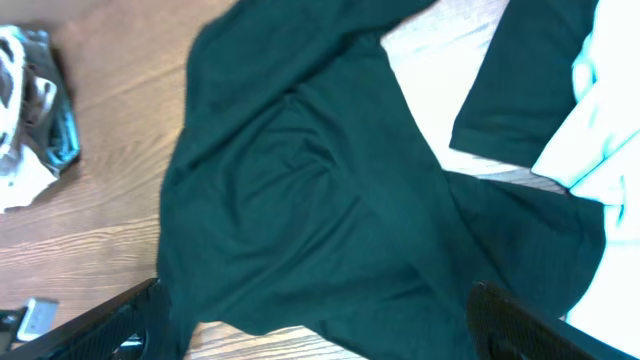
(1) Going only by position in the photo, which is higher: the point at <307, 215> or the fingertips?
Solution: In the photo, the point at <307, 215> appears higher than the fingertips.
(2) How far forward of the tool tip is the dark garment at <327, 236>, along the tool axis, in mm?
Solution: Estimated 254 mm.
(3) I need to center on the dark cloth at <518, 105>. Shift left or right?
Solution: Easy: right.
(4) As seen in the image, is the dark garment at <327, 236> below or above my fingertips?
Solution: The dark garment at <327, 236> appears above the fingertips in the image.
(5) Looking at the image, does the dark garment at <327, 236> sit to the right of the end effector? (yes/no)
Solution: yes
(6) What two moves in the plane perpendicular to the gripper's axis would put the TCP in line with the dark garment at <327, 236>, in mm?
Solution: It's 11 mm right and 153 mm down.
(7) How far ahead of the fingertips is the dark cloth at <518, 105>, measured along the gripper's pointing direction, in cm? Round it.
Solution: 24 cm more.
